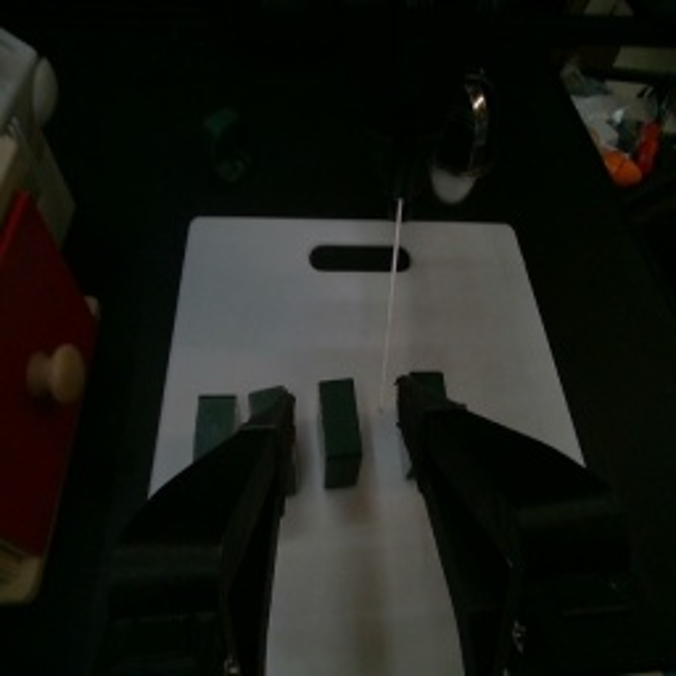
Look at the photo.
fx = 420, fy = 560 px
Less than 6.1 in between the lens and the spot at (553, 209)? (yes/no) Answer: no
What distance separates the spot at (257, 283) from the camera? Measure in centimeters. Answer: 30.0 cm
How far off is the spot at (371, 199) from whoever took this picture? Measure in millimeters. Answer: 343 mm
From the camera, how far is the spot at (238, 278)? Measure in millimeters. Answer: 301 mm
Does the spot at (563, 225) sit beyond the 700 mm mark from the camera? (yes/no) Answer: no
